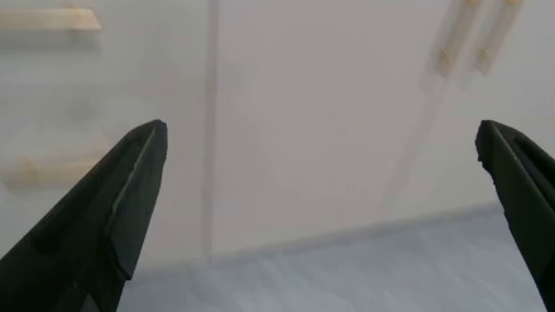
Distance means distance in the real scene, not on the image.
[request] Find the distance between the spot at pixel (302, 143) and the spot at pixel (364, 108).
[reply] 12.1 centimetres
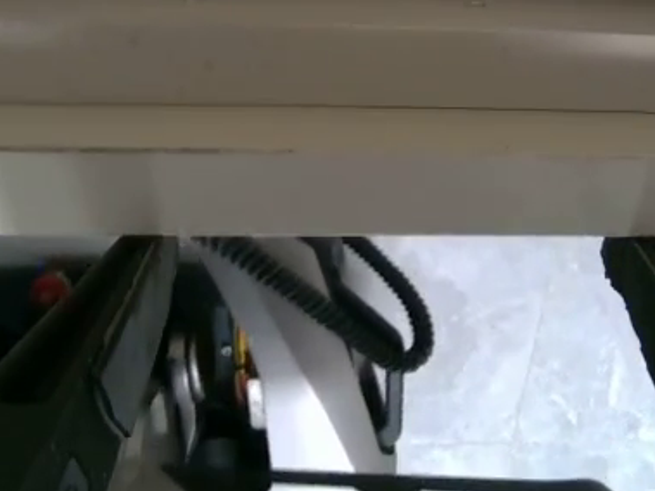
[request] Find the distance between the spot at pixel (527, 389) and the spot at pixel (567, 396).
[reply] 7.1 centimetres
